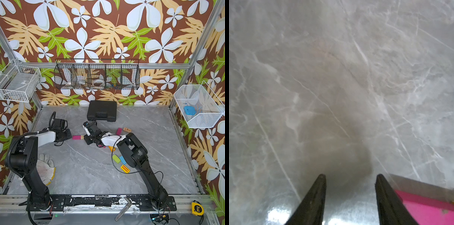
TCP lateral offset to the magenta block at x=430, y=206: right 6.4 cm
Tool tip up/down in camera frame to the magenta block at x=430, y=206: down
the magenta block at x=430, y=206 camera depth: 10.1 cm
